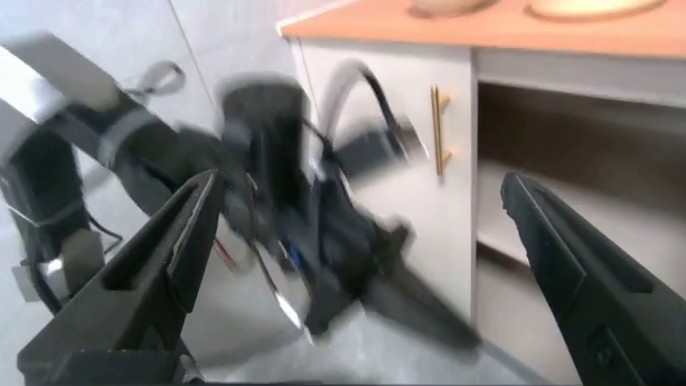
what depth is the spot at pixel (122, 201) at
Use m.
About 0.710 meters from the camera.
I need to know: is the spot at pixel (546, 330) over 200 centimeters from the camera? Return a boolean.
false
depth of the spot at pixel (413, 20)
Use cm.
I'd estimate 51.6 centimeters.
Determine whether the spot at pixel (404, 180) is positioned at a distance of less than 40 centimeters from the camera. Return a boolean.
false
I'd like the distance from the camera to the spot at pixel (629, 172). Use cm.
70.8 centimeters, roughly.
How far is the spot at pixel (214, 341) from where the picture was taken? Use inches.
It's about 38.7 inches away.
